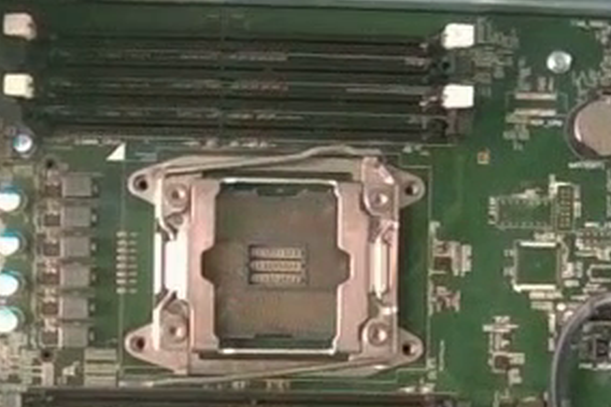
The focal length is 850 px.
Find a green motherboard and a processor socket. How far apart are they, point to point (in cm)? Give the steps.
Green motherboard: pixel (226, 274), depth ≈ 29.7 cm
Processor socket: pixel (276, 246), depth ≈ 29.9 cm
Difference in the image plane ≈ 2.0 cm
Depth difference = 29.9 - 29.7 = 0.2 cm
Straight-line distance = √(difference in the image plane² + depth difference²) = √(2.0² + 0.2²) = 2.0 cm
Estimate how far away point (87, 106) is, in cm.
29.9
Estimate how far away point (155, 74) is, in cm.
30.0
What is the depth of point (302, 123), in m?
0.300
